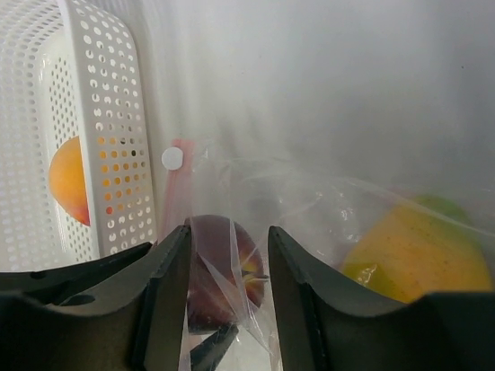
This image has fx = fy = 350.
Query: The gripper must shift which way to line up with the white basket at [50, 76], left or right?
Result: Left!
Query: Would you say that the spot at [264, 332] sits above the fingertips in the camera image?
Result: No.
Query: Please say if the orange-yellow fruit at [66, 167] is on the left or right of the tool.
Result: Pretty sure it's left.
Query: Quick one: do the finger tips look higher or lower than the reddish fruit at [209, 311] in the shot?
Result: In the shot, the finger tips appear higher than the reddish fruit at [209, 311].
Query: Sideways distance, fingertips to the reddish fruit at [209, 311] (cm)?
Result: About 1.1 centimeters left, I think.
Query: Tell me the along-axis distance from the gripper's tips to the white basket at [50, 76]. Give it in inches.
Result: 12.0 inches along the approach axis.
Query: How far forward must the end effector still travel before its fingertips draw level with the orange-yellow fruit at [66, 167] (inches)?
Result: Estimated 4.9 inches.
